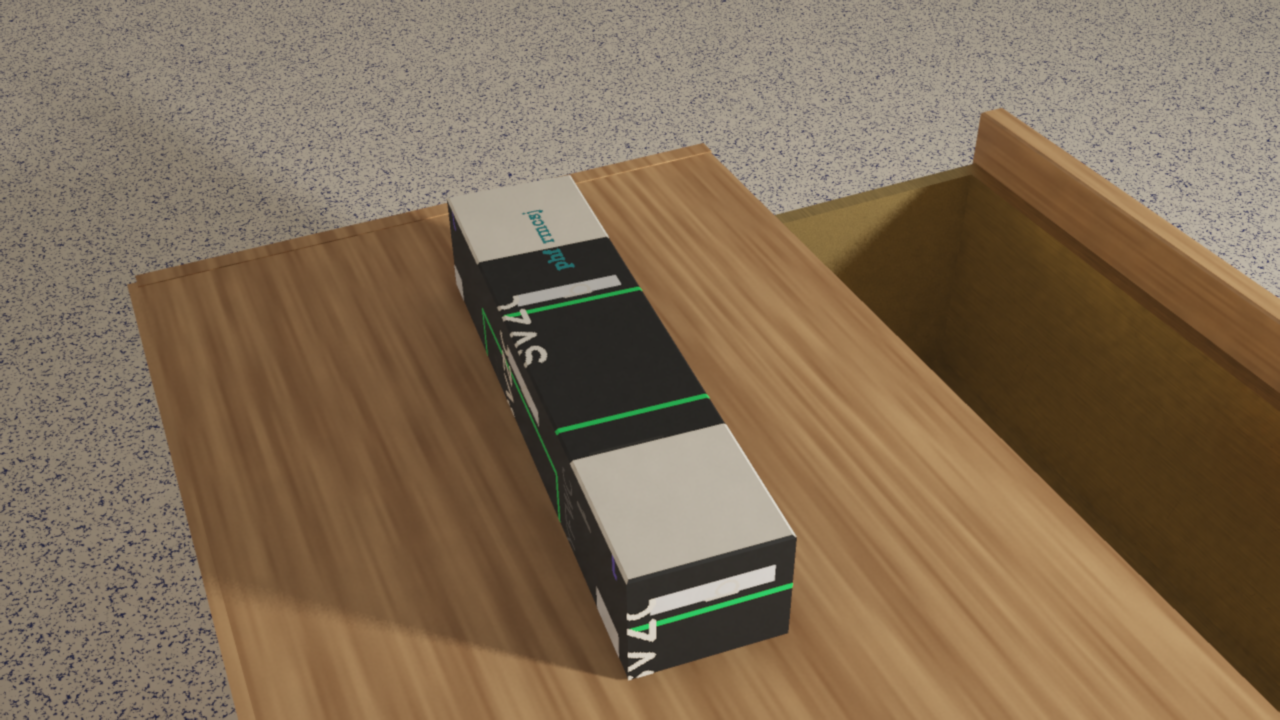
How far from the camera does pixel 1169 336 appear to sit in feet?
1.700

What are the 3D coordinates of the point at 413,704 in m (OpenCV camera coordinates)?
(-0.058, 0.088, 0.335)

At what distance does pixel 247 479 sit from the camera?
401mm

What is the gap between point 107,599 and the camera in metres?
0.764

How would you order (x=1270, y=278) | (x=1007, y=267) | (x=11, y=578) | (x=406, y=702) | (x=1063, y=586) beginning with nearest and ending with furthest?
1. (x=406, y=702)
2. (x=1063, y=586)
3. (x=1007, y=267)
4. (x=11, y=578)
5. (x=1270, y=278)

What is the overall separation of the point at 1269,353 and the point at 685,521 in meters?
0.271

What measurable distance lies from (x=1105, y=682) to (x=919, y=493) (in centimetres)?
7.9

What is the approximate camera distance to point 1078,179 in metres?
0.556

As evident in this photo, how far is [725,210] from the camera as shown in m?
0.521

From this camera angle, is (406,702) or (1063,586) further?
(1063,586)

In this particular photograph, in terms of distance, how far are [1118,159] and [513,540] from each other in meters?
0.927

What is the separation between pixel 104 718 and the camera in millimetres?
698

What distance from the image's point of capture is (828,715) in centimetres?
33.1

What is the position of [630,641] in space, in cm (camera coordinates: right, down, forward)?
(-0.2, 7.1, 33.0)

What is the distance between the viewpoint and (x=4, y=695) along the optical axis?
71.1 cm

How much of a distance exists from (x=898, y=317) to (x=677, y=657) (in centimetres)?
34.2

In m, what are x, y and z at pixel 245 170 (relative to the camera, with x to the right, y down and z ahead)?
(-0.346, -0.166, 1.154)

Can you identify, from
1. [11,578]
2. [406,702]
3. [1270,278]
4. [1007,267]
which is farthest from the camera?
[1270,278]

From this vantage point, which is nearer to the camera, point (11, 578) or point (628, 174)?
point (628, 174)

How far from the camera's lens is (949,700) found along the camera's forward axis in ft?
1.096

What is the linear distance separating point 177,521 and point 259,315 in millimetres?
394

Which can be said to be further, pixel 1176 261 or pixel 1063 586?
pixel 1176 261

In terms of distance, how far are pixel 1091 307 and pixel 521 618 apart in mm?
314
